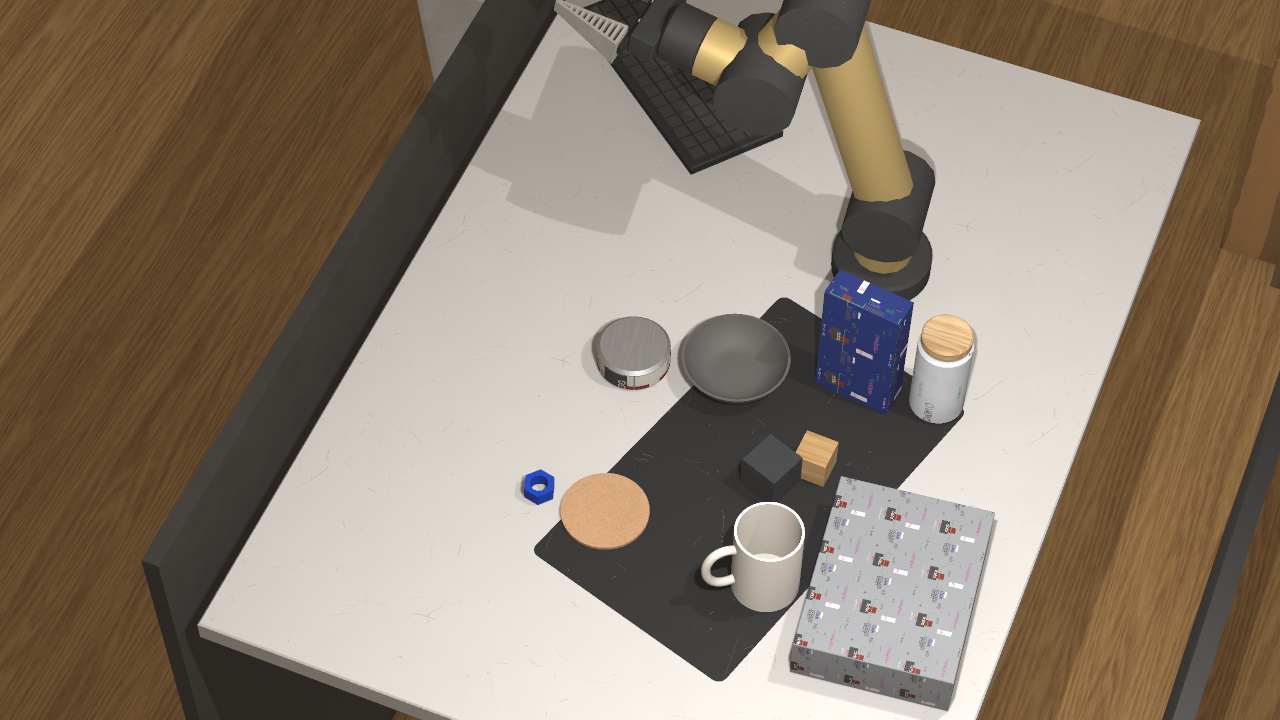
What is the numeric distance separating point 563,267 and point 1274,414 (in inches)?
33.17

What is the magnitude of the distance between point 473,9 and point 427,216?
2.742 ft

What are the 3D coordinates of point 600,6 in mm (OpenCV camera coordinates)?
(-50, -449, 3318)

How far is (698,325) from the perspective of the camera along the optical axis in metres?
2.997

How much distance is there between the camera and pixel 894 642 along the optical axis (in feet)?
8.931

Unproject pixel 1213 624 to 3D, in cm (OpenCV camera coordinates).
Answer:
(57.9, 26.7, 263.4)

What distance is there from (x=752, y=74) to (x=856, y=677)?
2.112 ft

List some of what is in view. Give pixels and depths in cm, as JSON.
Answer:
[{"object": "cube", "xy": [771, 469], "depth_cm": 286.4}, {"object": "box", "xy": [892, 593], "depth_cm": 275.7}]

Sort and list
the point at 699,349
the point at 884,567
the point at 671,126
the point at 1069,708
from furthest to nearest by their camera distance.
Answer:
the point at 1069,708, the point at 671,126, the point at 699,349, the point at 884,567

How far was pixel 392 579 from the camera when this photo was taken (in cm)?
283.4

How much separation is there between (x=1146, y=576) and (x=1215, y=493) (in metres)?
0.192

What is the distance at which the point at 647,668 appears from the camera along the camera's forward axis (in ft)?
9.091

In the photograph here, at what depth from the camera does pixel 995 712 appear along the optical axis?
3749 millimetres

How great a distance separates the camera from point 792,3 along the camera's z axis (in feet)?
8.934

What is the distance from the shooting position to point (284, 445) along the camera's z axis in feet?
9.679

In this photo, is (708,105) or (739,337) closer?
(739,337)

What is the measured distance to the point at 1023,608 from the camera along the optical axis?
385.2 centimetres
